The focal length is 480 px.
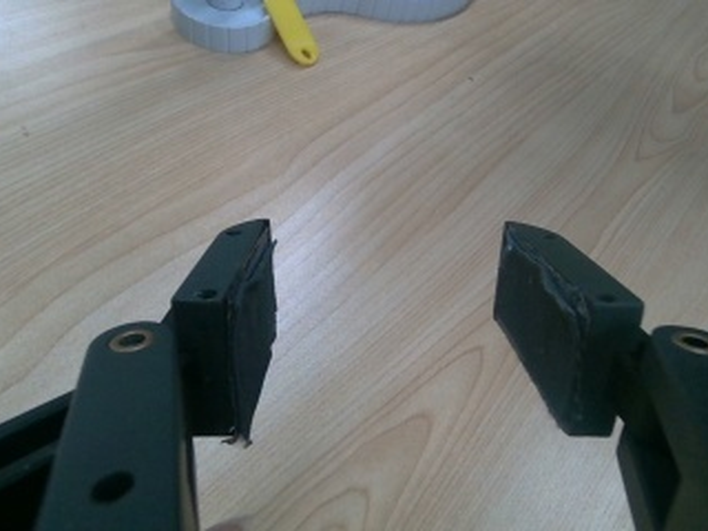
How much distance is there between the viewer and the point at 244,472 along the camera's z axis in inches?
6.49

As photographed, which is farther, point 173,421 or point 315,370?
point 315,370

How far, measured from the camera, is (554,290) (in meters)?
0.086

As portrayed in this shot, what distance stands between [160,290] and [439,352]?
11.7 cm

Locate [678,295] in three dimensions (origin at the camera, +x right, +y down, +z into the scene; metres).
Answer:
(0.167, 0.015, 0.245)

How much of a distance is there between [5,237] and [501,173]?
23.4 cm

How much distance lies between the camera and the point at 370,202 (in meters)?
0.235

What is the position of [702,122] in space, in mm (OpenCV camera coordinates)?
(242, -99, 329)

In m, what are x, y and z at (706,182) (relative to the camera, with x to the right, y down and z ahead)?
(0.220, -0.052, 0.296)

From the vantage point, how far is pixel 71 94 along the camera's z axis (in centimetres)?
23.1

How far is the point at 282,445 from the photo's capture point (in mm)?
172

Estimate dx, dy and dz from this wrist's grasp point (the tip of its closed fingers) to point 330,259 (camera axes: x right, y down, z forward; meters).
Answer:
(-0.016, 0.002, 0.106)

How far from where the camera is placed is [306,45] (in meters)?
0.272

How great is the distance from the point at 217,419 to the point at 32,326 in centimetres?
13.0

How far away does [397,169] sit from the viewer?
0.818 feet

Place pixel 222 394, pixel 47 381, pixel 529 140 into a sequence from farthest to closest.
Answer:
pixel 529 140
pixel 47 381
pixel 222 394

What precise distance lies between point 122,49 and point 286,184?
11.9cm

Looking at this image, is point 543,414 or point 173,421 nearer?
point 173,421

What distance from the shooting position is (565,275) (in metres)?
0.085

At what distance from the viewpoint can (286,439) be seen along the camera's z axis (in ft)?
0.568

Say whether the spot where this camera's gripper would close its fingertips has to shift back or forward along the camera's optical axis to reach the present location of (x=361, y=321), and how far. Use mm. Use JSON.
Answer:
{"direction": "forward", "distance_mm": 94}

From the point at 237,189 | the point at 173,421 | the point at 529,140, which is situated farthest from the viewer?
the point at 529,140

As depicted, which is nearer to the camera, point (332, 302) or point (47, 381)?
point (47, 381)

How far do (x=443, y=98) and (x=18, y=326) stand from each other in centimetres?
24.0

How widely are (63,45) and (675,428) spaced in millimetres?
298

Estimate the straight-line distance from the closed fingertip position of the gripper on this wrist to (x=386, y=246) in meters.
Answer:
0.116

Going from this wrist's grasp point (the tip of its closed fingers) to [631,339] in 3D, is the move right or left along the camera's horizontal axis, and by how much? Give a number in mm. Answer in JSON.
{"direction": "right", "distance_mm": 40}
